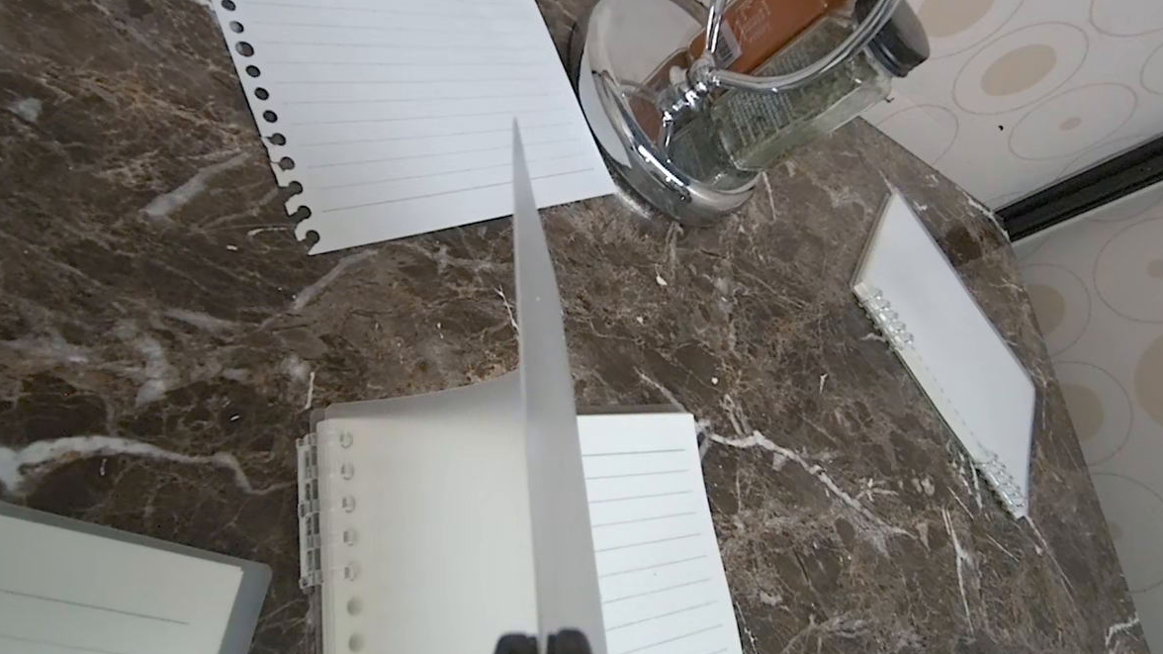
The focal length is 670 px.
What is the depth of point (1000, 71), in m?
0.609
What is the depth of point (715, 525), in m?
0.313
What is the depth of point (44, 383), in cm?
18.4
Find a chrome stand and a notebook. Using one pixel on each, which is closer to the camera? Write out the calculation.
Chrome stand: pixel (638, 28), depth: about 39.4 cm
Notebook: pixel (929, 316), depth: about 51.6 cm
Depths: 39.4 < 51.6
Answer: chrome stand
